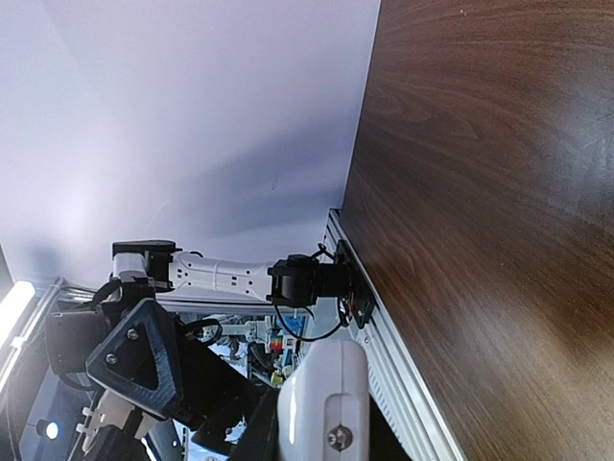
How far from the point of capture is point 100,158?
0.602 meters

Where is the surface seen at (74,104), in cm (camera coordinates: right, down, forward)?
(-50.7, -26.6, 53.2)

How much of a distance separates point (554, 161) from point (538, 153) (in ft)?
0.064

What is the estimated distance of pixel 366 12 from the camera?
547 mm

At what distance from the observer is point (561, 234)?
0.190 m

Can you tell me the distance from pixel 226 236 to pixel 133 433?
58.8 centimetres

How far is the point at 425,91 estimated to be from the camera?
0.380 metres

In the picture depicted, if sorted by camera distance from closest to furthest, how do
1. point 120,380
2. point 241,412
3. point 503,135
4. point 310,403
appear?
point 310,403
point 120,380
point 241,412
point 503,135

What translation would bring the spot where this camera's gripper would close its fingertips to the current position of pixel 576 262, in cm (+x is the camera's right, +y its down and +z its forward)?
(18.4, -3.1, 8.4)

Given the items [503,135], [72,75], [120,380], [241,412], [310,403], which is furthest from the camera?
[72,75]

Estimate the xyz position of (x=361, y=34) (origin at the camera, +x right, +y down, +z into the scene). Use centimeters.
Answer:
(9.9, -38.9, 56.8)

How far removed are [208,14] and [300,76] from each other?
22.5 centimetres

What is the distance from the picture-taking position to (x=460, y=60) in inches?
12.05

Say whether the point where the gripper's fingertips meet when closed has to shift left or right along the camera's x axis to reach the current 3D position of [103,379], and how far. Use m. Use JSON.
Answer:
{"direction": "left", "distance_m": 0.119}

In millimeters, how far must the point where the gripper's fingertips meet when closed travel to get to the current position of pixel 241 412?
145

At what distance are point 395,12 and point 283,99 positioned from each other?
0.911 feet

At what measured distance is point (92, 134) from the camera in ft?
1.882

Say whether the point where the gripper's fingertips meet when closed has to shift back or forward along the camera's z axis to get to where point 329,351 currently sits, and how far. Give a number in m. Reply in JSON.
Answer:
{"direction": "back", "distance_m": 0.023}

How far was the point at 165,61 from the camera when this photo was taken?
540 mm

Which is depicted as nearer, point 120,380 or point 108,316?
point 120,380

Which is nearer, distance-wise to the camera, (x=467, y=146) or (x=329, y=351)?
(x=329, y=351)

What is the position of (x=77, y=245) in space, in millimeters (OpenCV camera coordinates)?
(-597, 43, 681)

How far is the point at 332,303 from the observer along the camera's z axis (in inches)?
27.85

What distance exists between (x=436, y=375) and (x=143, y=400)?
31.1cm

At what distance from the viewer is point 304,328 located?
965 millimetres

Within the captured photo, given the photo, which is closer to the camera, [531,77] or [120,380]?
[120,380]

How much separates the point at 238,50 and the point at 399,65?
0.313 meters
